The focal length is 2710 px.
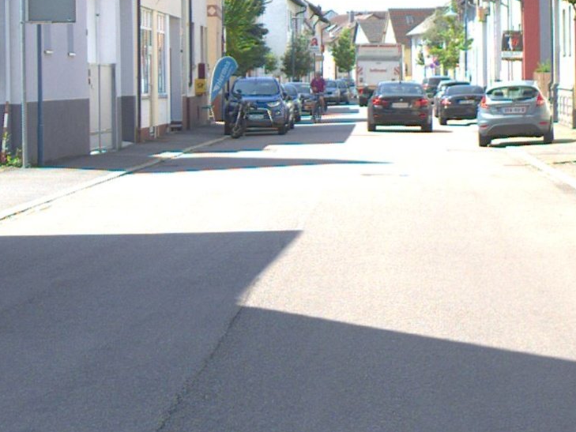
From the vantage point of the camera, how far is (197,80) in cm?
7976

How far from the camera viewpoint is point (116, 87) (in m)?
56.3

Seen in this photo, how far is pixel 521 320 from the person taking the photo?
686 inches

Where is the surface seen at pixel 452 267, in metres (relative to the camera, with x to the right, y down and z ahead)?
(1.32, 0.41, 21.93)

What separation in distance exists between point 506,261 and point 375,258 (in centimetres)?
110

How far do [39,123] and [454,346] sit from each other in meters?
31.8

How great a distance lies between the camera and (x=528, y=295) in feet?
63.7

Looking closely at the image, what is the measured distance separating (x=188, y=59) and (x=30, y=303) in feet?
183

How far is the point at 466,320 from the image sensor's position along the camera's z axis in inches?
687

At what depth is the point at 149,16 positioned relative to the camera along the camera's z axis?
210 feet

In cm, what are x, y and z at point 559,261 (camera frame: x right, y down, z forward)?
(227, 37, 2287)

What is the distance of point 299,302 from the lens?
18690 millimetres

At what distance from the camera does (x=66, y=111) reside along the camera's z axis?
47.4 metres

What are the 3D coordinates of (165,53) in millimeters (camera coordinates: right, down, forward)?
(-3071, -4056, 67969)

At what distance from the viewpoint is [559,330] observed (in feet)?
55.2
